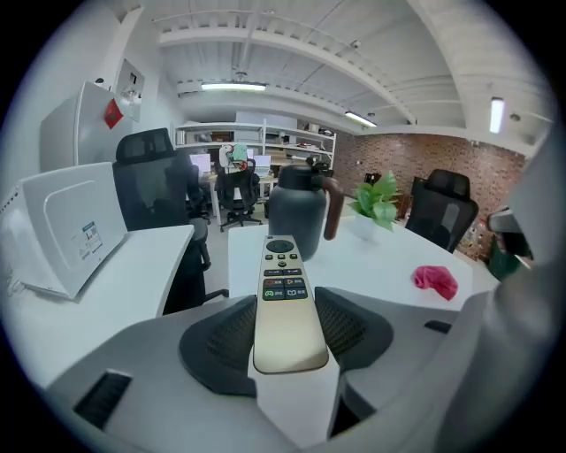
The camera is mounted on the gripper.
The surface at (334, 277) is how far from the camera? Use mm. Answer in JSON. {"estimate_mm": 280}
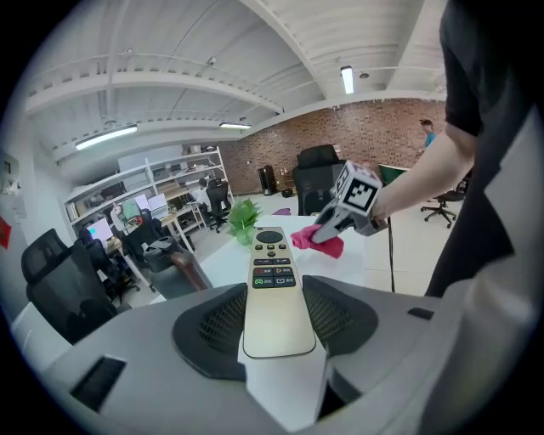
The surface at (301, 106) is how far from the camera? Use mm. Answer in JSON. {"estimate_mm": 3604}
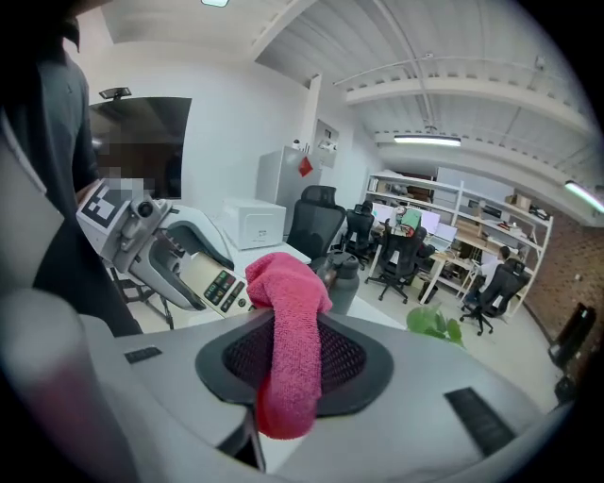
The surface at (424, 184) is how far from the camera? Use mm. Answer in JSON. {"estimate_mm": 2207}
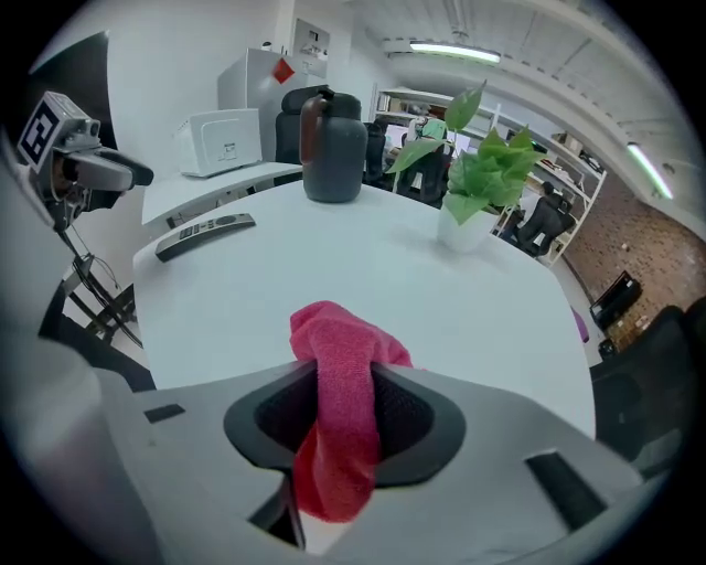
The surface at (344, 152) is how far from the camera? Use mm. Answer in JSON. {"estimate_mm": 265}
